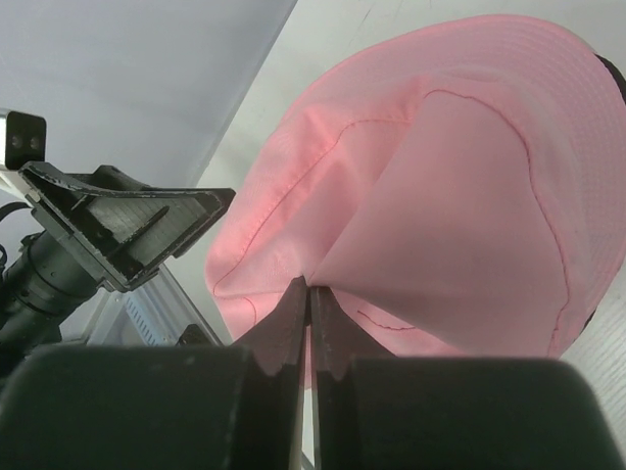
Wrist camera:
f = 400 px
the spot at (463, 257) depth value: 6 inches
the spot at (231, 84) camera range: 24 inches
distance from camera to the spot at (341, 298): 5 inches
measured depth of the spot at (311, 142): 7 inches
farther item, the spot at (395, 12) vs the spot at (621, 298): The spot at (395, 12)
the spot at (495, 349) camera distance: 6 inches
estimated 3D distance, the spot at (495, 349) to the spot at (621, 298): 10 inches
